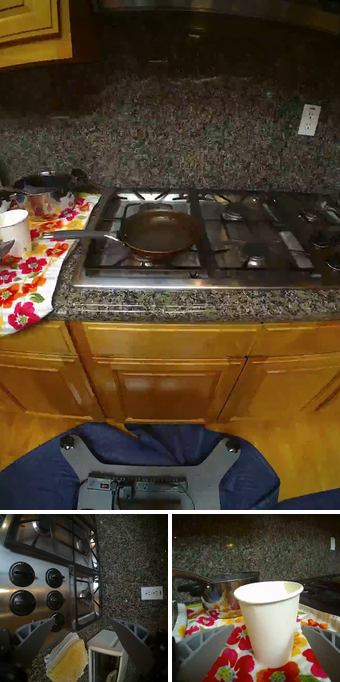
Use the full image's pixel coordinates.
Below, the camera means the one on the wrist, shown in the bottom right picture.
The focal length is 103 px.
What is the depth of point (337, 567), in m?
0.968
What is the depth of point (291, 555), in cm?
65.6
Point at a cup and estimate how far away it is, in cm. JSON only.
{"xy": [270, 622], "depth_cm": 10.1}
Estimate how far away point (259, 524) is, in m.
0.508
